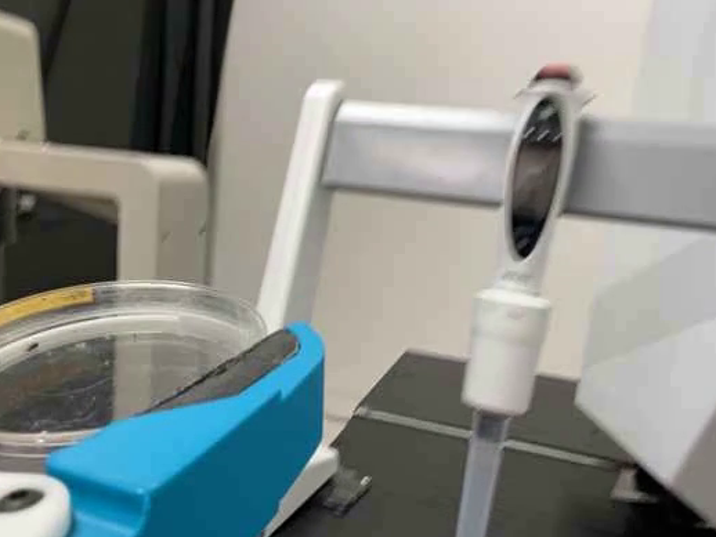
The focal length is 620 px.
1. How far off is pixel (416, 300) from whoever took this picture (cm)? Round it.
That's 95 centimetres.
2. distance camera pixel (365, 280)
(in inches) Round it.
Close to 38 inches.
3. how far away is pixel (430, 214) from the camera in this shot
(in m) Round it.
Approximately 0.94 metres.
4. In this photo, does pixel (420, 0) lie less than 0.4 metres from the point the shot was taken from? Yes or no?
No
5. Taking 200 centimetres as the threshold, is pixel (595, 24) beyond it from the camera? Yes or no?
No
